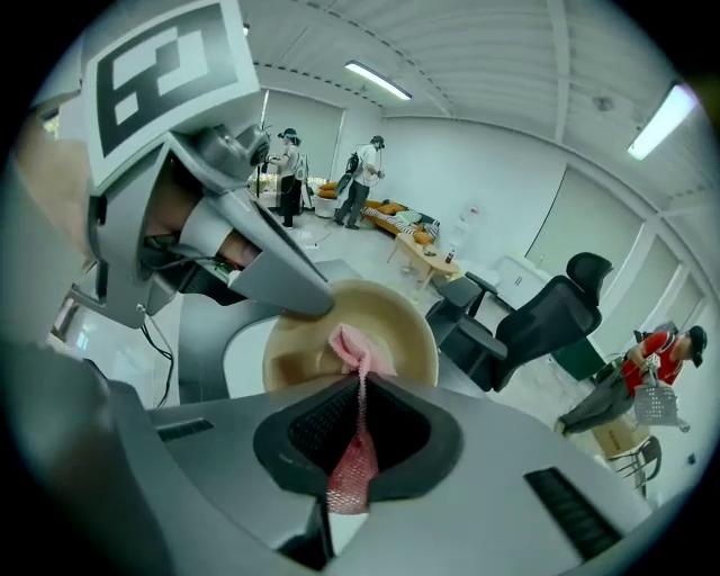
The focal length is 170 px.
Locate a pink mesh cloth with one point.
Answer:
(351, 474)

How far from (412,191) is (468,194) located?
1.158 meters

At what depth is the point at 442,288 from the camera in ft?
0.726

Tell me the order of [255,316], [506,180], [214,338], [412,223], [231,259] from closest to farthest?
[231,259] → [214,338] → [255,316] → [506,180] → [412,223]

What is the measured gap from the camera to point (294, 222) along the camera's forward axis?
119.79 inches

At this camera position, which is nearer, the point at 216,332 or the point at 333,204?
the point at 216,332

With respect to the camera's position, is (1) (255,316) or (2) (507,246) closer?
(1) (255,316)

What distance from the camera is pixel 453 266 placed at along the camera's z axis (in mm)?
1762

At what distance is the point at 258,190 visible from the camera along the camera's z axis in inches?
108.49

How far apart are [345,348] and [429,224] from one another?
339.4 centimetres

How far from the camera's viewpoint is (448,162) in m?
2.505

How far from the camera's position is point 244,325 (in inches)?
12.10

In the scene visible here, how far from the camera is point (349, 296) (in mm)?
134

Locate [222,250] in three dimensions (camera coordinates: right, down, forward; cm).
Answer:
(-6.9, -1.9, 6.7)

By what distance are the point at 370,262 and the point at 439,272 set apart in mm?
1011

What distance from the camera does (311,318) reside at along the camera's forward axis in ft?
0.428

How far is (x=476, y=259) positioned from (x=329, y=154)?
3766 millimetres

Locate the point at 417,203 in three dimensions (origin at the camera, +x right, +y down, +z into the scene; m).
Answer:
(1.113, -1.778, 3.180)
